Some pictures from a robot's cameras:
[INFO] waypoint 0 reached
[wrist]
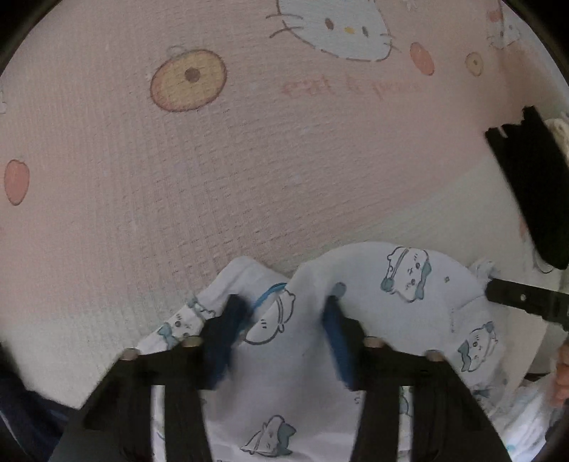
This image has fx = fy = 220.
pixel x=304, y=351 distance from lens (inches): 4
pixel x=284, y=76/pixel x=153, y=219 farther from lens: pixel x=284, y=76
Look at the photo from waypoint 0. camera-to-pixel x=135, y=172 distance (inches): 5
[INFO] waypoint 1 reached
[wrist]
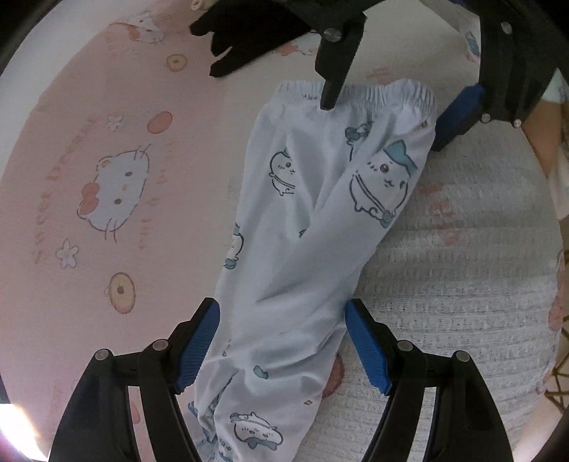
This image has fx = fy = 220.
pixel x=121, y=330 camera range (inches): 11
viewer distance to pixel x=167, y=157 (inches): 13
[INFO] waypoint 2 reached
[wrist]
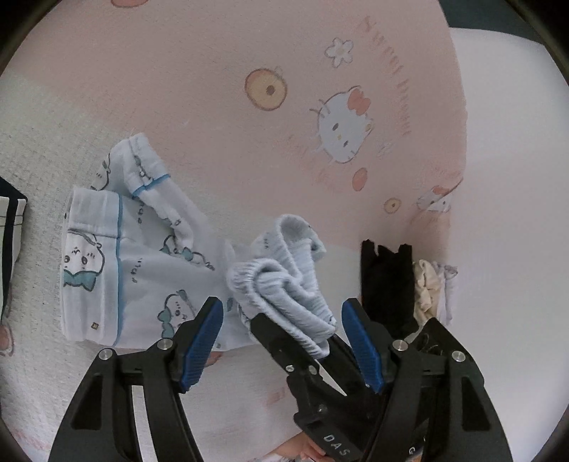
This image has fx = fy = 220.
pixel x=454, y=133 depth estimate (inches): 17
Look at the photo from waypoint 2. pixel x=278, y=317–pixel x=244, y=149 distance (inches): 9
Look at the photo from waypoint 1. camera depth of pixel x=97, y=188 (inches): 12
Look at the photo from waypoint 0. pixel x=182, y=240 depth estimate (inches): 5
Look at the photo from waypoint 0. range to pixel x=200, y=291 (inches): 5
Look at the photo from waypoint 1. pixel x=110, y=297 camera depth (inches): 11
